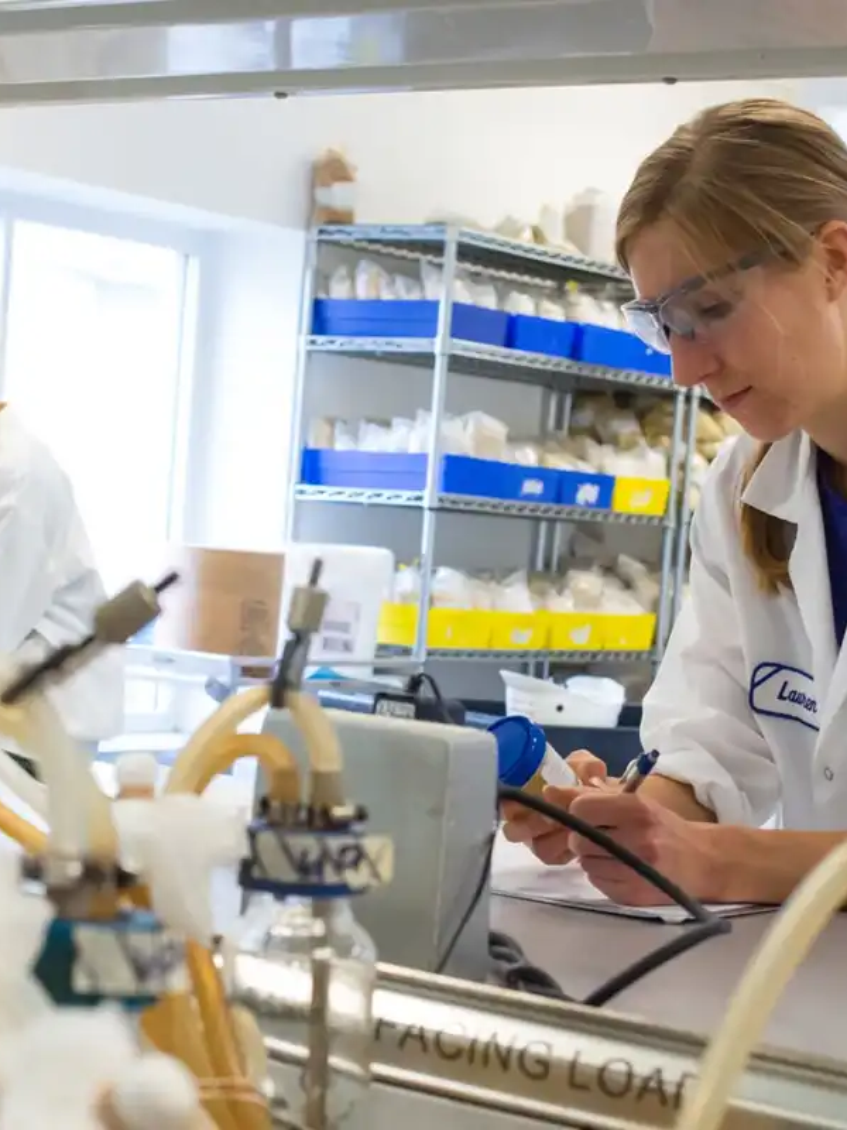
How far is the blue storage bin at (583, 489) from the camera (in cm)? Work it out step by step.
Edges: (560, 487), (613, 493)
Real size ~ 17.3 cm
Size in the image = sqrt((613 - 560)**2 + (493 - 487)**2) = 53 px
Focal length ~ 1830 px
Distance from the camera = focal length * real size / size in the image = 1830 * 17.3 / 53 = 597.3 cm
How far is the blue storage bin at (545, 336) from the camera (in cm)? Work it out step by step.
Edges: (506, 330), (575, 342)
Real size ~ 22.0 cm
Size in the image = sqrt((575 - 506)**2 + (342 - 330)**2) = 70 px
Distance from the camera = focal length * real size / size in the image = 1830 * 22.0 / 70 = 575.1 cm
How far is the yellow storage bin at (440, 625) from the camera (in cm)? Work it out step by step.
Edges: (378, 622), (490, 631)
Real size ~ 33.8 cm
Size in the image = sqrt((490 - 378)**2 + (631 - 622)**2) = 112 px
Distance from the camera = focal length * real size / size in the image = 1830 * 33.8 / 112 = 552.3 cm
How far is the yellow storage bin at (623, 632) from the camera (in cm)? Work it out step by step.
Edges: (600, 631), (655, 631)
Real size ~ 18.3 cm
Size in the image = 655 - 600 = 55 px
Distance from the camera = focal length * real size / size in the image = 1830 * 18.3 / 55 = 608.9 cm
